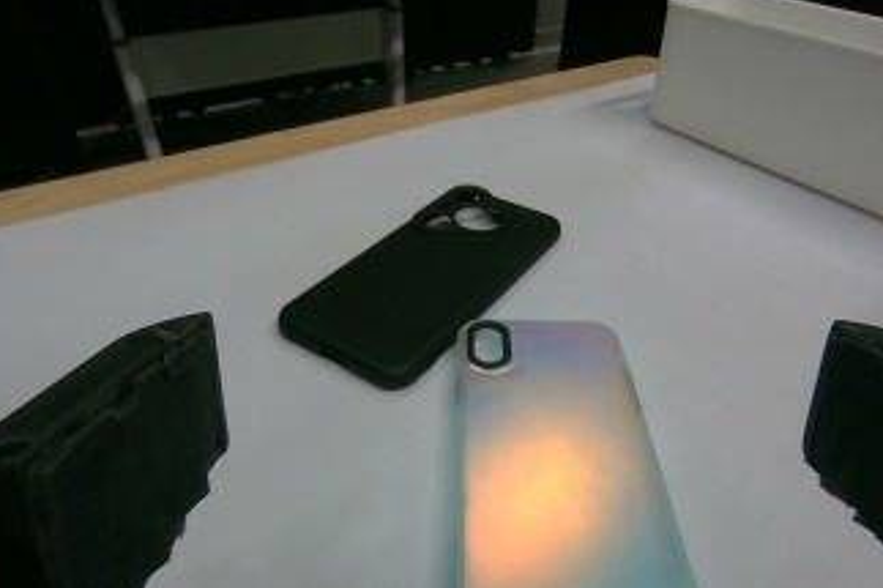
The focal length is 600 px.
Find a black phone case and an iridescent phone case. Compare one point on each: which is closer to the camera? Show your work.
Black phone case: pixel (381, 315), depth: about 27.8 cm
Iridescent phone case: pixel (572, 575), depth: about 18.6 cm
Comparison: 18.6 < 27.8
Answer: iridescent phone case
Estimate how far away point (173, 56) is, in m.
1.509
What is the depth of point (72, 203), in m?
0.398
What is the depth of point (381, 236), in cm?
35.0
